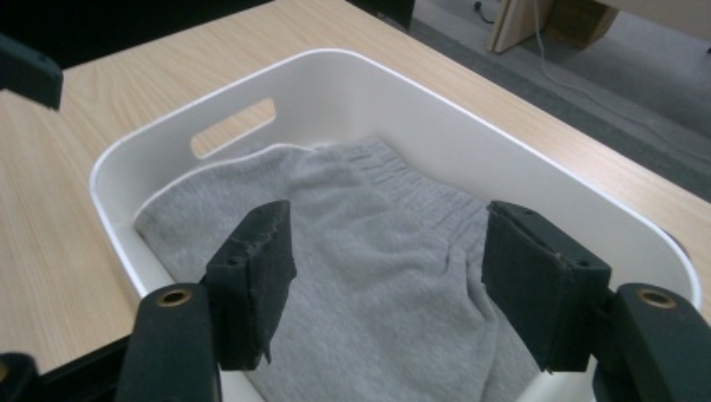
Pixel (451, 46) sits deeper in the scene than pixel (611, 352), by 164.8 centimeters.
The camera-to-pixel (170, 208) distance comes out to 21.6 centimeters.
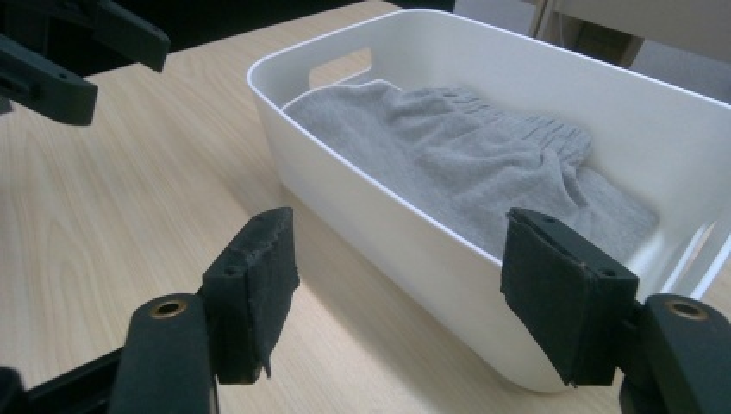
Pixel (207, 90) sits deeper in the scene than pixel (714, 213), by 21.1 centimeters.
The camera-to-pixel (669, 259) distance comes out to 23.2 centimeters.
